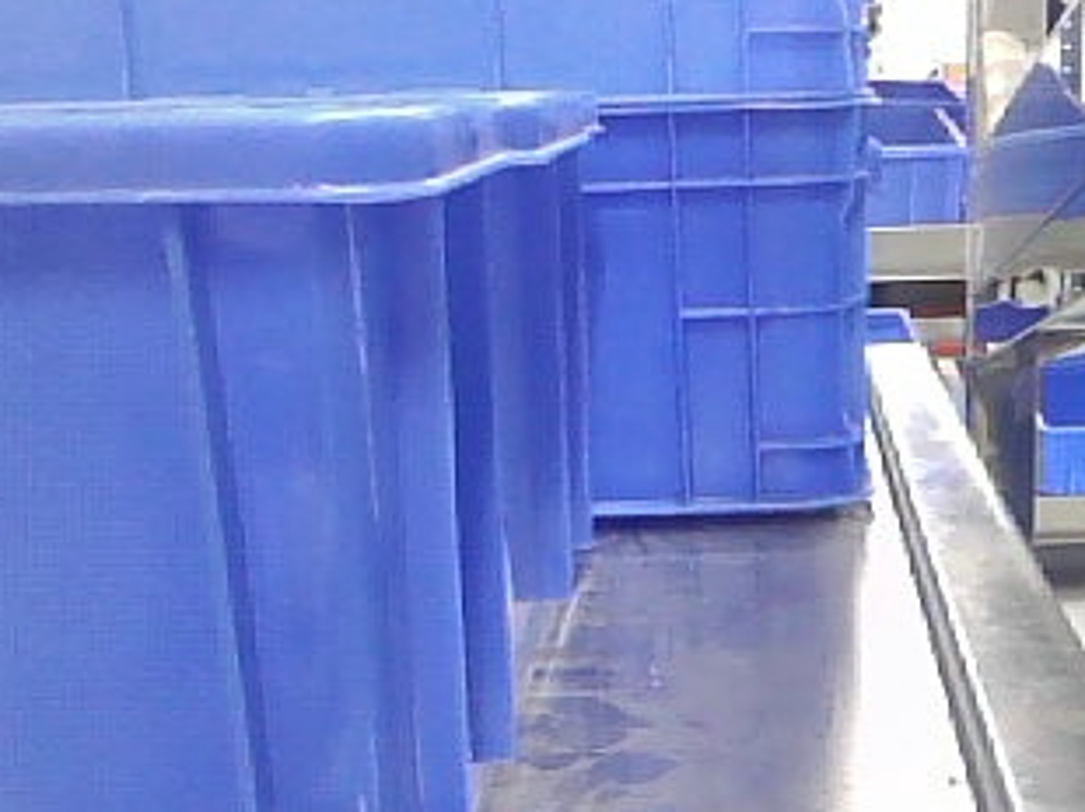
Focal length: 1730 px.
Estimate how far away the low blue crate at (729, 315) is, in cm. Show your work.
Real span ~ 16.1 cm
Endpoints: (724, 102), (734, 507)
Span in the image = sqrt((734 - 724)**2 + (507 - 102)**2) = 405 px
Distance = focal length * real span / span in the image = 1730 * 16.1 / 405 = 68.8 cm
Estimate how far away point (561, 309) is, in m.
0.57
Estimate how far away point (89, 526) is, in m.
0.32
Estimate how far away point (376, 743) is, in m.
0.33
